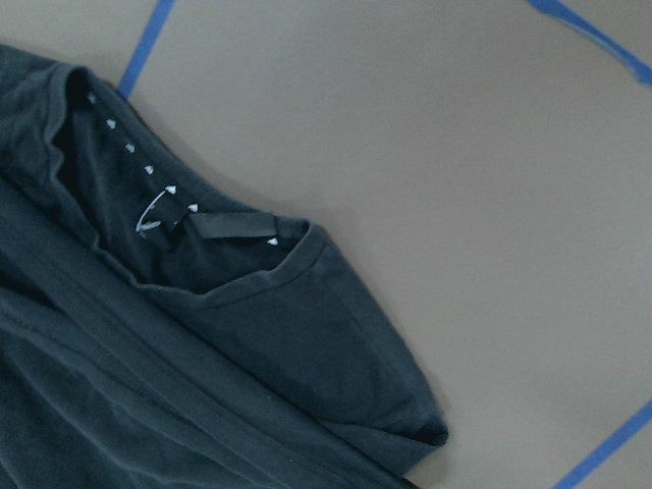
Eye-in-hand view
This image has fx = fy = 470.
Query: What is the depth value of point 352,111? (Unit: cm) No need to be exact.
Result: 29
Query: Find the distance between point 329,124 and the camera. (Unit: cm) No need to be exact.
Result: 29
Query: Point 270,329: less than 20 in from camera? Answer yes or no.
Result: yes
